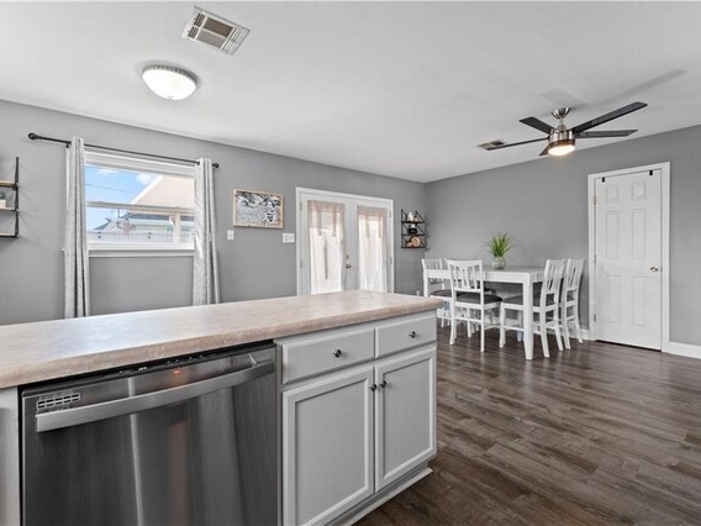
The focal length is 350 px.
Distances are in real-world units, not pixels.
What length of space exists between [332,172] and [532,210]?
116 inches

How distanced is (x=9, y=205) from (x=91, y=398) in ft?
9.87

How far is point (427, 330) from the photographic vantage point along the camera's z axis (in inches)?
71.9

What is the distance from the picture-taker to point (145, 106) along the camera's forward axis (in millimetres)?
3043

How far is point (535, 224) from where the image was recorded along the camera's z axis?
5099mm

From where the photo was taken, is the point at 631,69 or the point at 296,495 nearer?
the point at 296,495

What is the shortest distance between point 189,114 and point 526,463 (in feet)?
12.1

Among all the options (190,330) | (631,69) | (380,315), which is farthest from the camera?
(631,69)

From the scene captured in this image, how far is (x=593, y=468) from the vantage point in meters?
1.89

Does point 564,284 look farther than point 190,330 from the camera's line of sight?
Yes

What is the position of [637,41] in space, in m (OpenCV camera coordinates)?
(1.77, -1.37, 2.21)

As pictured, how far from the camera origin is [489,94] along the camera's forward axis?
9.59 feet

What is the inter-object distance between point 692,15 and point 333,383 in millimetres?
2746

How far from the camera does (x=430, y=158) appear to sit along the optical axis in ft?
16.1

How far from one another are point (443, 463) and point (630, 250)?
150 inches

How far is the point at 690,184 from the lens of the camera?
382cm

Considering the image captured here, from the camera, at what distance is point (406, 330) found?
171 centimetres

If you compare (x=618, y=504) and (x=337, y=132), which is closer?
(x=618, y=504)

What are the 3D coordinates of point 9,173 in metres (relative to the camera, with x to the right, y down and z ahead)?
(-2.82, -0.74, 2.85)

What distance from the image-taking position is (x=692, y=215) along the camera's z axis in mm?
3800

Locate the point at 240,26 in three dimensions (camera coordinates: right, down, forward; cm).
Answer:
(-64, -136, 201)

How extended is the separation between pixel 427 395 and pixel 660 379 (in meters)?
2.72

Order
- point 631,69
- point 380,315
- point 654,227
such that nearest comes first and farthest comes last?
1. point 380,315
2. point 631,69
3. point 654,227
